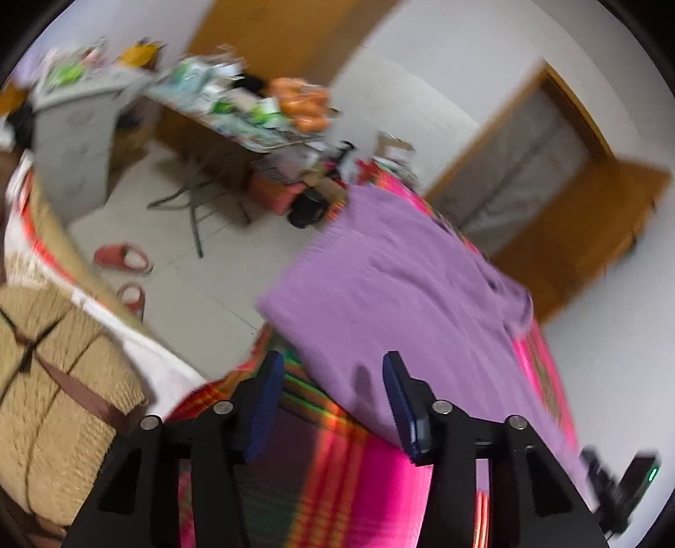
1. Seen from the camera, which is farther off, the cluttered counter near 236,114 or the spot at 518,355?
the cluttered counter near 236,114
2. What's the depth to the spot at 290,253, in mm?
~1310 millimetres
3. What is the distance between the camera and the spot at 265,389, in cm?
~8.7 centimetres
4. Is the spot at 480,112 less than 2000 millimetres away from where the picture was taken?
yes
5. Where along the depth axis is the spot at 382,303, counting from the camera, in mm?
~190 millimetres
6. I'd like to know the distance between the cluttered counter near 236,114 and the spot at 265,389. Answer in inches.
~36.9 inches
